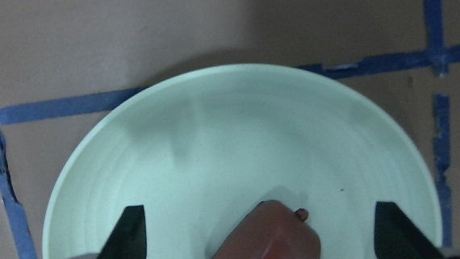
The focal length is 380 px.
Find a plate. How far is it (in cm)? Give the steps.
Position in the image: (218, 140)
Opposite edges: (64, 168), (426, 168)
Span in pixels = 426 - 64 = 362 px
Physical span ~ 18.2 cm
Distance from the camera = focal length * physical span / span in pixels = 380 * 18.2 / 362 = 19.1 cm
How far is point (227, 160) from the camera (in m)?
0.215
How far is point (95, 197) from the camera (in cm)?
20.1
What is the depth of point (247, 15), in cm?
20.1
